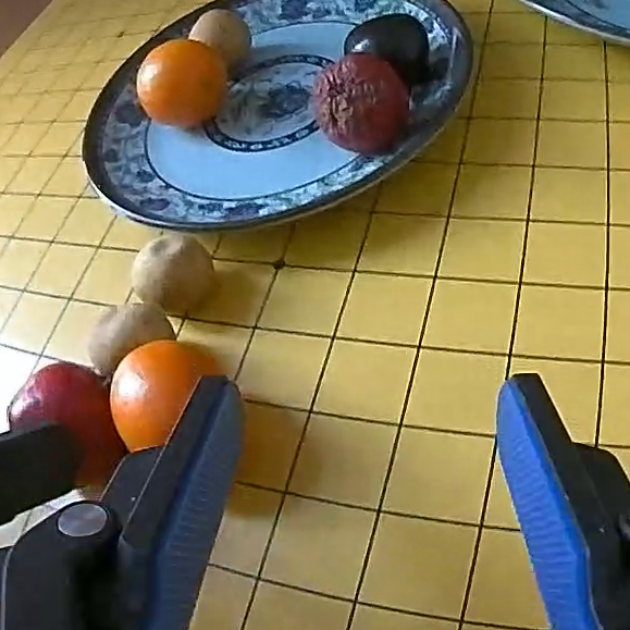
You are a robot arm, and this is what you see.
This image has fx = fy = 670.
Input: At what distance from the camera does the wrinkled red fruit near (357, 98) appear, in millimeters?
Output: about 197 mm
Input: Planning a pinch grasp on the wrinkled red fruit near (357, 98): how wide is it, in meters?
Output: about 0.028 m
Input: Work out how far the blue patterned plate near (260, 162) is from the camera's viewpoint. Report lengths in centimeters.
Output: about 22.4 cm
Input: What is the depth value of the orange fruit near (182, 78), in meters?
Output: about 0.227 m
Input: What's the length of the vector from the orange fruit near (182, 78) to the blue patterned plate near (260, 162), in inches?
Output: about 1.7 in
